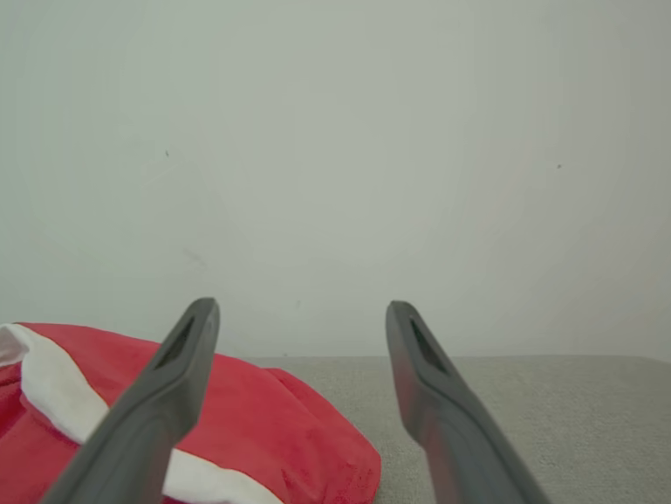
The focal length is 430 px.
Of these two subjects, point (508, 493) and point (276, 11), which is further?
point (276, 11)

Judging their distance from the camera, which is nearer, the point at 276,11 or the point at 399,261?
the point at 276,11

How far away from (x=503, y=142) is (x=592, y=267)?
0.224 meters

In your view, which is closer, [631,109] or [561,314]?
[631,109]

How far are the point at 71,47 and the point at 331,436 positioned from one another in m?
0.626

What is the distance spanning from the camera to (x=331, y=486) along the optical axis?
9.47 inches

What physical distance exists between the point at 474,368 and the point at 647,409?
147mm

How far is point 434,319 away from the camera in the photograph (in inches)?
26.01

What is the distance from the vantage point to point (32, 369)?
0.652 feet

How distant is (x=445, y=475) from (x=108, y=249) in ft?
2.262

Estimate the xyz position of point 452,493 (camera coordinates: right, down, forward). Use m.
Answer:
(0.018, 0.038, 0.069)

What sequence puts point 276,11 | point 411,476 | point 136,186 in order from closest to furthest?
1. point 411,476
2. point 276,11
3. point 136,186

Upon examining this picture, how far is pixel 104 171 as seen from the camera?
24.33 inches

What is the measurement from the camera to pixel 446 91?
574 mm

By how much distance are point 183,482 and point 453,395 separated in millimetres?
163

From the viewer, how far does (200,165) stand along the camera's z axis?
2.006 ft

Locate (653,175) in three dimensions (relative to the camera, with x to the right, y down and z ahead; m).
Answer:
(0.426, -0.103, 0.593)

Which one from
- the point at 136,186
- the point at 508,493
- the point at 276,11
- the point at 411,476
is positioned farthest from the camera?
the point at 136,186

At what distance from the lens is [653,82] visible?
0.561 meters

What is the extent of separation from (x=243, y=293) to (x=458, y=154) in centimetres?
37.5

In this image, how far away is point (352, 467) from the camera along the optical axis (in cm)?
25.4

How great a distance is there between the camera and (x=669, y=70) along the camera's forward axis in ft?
1.827

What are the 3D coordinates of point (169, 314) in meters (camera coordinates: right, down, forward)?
(-0.267, 0.100, 0.672)
